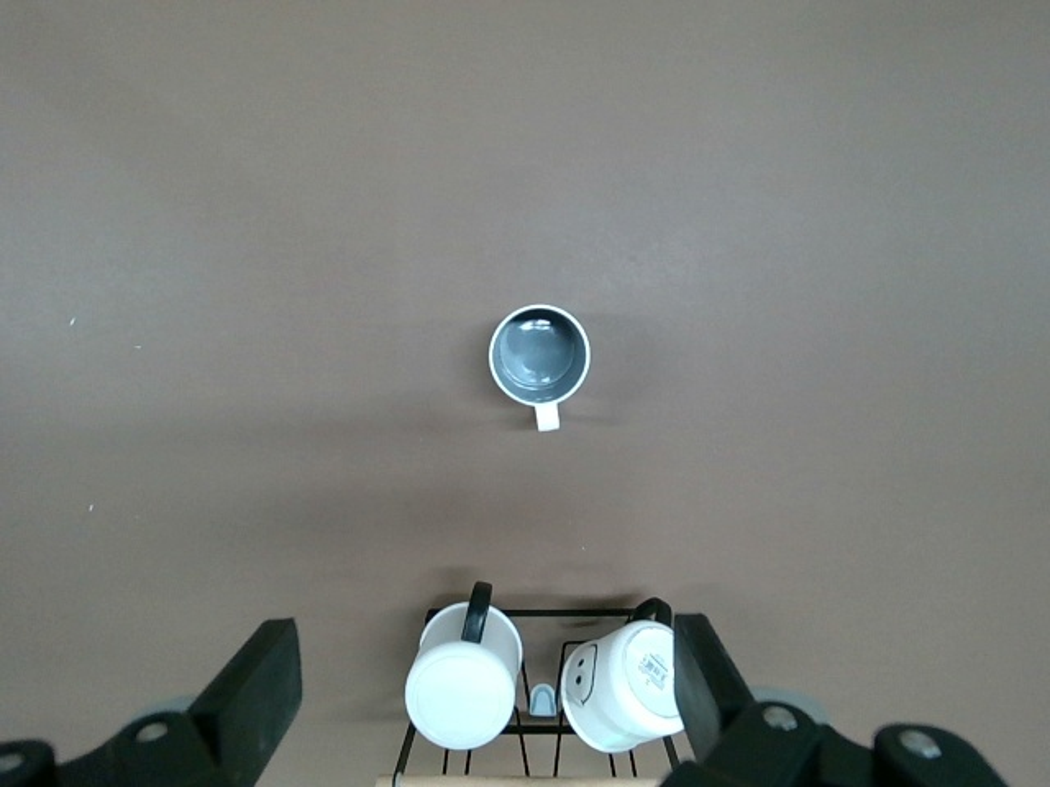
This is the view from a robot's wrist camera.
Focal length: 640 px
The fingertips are 0.453 m off the work surface.
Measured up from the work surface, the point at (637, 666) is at 0.154 m.
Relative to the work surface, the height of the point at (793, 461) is 0.000 m.
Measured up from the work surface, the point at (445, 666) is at 0.149 m.
